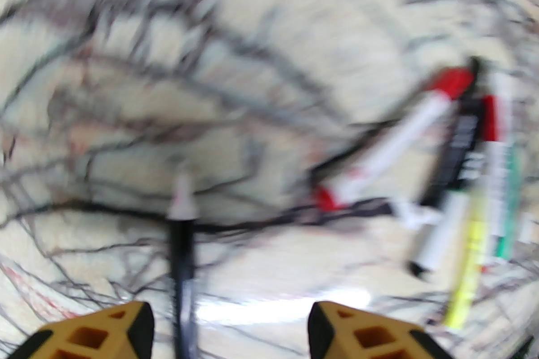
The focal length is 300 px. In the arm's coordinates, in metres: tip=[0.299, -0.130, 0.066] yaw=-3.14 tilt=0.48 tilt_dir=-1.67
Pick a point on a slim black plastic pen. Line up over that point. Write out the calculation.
Slim black plastic pen: pixel (183, 288)
Spot straight below the gripper: (210, 254)
Offset right in the image ~ -0.014 m
Offset up in the image ~ -0.013 m
Image right, in the arm's axes = (cos(yaw), sin(yaw)) = (cos(-3.14), sin(-3.14)) = (-1.000, -0.002)
Image up, in the arm's axes = (-sin(yaw), cos(yaw)) = (0.002, -1.000)
Move = offset right * image right + offset up * image up = -0.014 * (-1.000, -0.002) + (-0.013) * (0.002, -1.000) = (0.014, 0.013) m
New position = tip + move = (0.299, -0.130) + (0.014, 0.013) = (0.313, -0.117) m
Distance to move = sqrt(0.014**2 + 0.013**2) = 0.019 m
Already lined up (within 0.02 m)? 0.019 < 0.02, so yes
